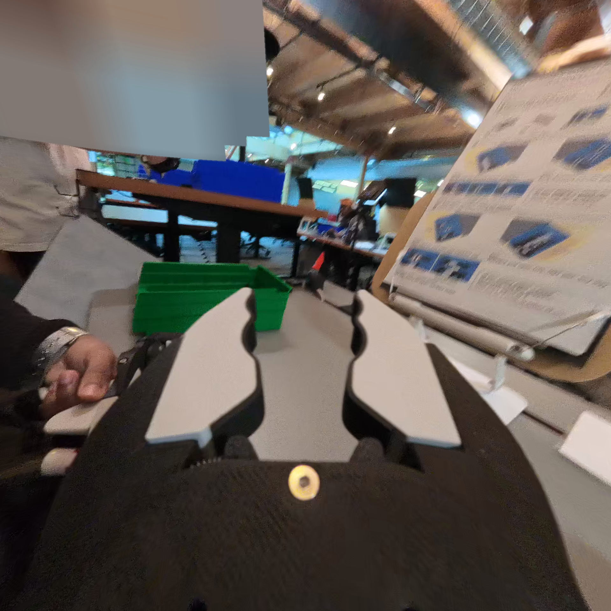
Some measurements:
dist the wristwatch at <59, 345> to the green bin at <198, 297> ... 20cm
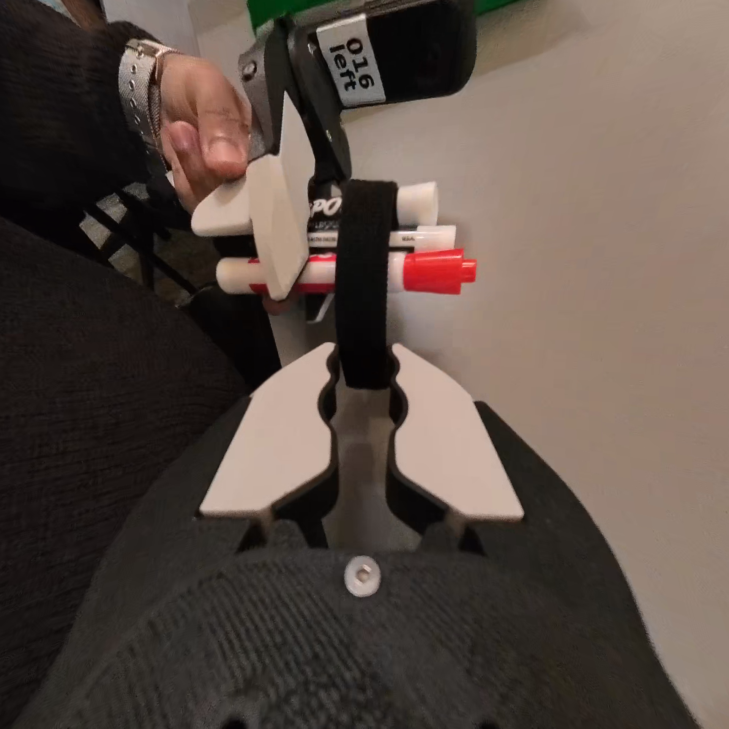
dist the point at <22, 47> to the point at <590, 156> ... 37cm
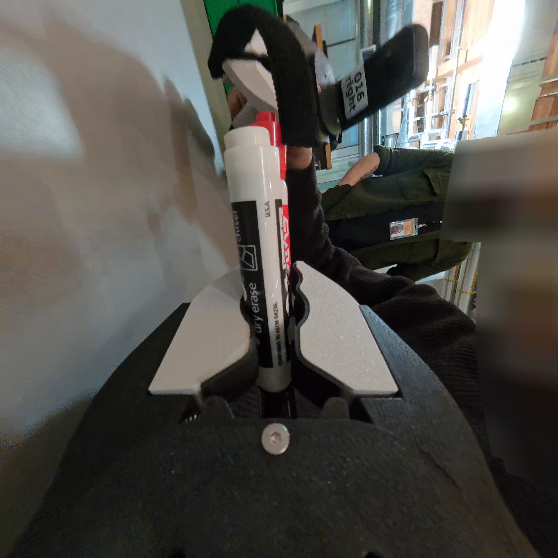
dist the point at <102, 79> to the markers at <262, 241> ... 13cm
